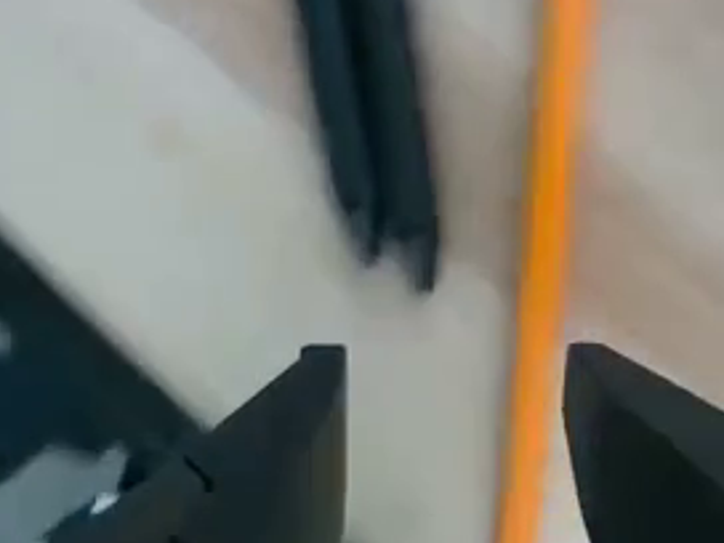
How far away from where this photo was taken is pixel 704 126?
0.438ft

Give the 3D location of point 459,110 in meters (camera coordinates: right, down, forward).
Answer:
(0.017, -0.028, 0.148)

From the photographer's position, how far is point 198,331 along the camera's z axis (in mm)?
179

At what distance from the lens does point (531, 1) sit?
0.138 metres

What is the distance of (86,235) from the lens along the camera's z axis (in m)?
0.182

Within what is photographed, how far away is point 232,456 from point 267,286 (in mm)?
97

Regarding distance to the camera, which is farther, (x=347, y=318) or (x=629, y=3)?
(x=347, y=318)

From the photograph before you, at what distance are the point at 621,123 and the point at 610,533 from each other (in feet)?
0.234

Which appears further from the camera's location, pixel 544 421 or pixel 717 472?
pixel 544 421

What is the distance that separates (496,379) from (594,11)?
6.6 centimetres

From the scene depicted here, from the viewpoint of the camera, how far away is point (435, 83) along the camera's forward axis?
148 mm

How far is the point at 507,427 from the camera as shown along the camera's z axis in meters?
0.158

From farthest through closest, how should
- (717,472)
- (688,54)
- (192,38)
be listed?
1. (192,38)
2. (688,54)
3. (717,472)

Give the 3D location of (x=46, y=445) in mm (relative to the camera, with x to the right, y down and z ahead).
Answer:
(-71, 39, 200)

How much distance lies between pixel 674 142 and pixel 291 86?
68mm

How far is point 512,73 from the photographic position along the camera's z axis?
142 mm

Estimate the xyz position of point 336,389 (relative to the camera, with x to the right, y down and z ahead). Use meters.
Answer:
(-0.003, 0.012, 0.092)

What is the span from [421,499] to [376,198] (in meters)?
0.062

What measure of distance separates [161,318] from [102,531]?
121 millimetres

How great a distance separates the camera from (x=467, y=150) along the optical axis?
149 millimetres

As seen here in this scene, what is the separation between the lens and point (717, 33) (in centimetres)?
13.0

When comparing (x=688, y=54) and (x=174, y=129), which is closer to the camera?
(x=688, y=54)

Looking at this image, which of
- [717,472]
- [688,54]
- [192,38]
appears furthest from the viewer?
[192,38]
